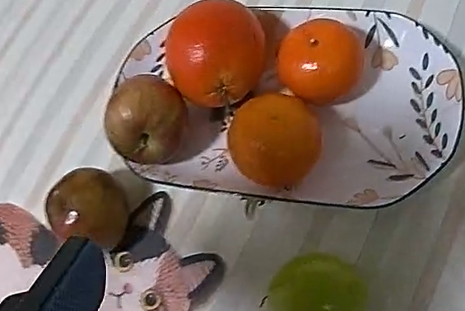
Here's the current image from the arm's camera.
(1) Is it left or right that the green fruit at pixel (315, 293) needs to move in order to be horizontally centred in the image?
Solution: left
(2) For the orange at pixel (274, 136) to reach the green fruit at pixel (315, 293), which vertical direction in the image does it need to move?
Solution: down
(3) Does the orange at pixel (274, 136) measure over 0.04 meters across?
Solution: yes
